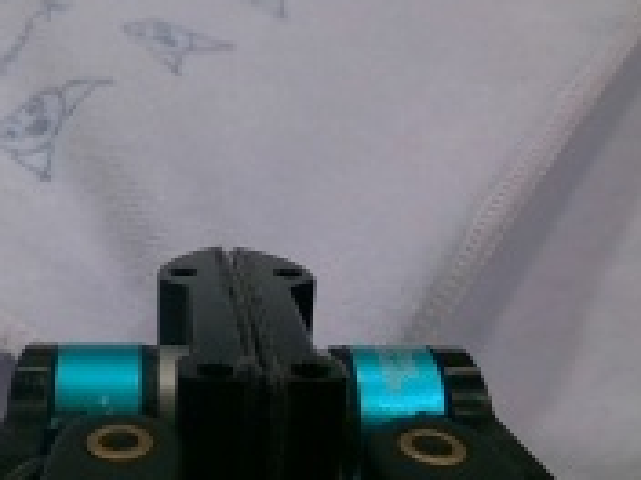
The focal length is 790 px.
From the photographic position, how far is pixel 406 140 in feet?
0.703

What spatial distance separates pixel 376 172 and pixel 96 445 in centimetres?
14.5

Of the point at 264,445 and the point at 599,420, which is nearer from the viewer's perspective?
the point at 264,445

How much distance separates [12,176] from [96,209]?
0.023 m

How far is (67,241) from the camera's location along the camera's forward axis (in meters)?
0.171

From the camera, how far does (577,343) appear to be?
0.193 m

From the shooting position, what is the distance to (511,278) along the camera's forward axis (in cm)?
20.1

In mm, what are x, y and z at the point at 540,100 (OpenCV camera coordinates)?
(57, -37, 231)

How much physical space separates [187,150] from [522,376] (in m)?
0.093

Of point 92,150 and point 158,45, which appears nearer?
point 92,150

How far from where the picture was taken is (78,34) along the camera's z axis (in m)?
0.213

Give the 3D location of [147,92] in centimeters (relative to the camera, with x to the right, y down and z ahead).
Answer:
(-4.6, -3.9, 20.5)

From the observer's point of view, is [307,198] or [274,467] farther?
[307,198]

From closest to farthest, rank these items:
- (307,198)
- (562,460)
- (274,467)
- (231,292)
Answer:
(274,467)
(231,292)
(562,460)
(307,198)

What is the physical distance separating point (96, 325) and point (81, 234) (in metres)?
0.025

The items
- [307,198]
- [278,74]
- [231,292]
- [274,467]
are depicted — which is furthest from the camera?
[278,74]

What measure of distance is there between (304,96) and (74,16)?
0.228 ft

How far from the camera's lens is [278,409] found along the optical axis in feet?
0.272

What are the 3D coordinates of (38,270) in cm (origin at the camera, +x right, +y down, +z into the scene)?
(-6.1, 0.7, 16.4)

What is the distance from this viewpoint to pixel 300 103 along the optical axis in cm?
21.7

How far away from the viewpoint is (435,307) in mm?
179

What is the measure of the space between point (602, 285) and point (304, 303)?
0.378ft

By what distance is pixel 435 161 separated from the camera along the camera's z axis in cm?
21.0
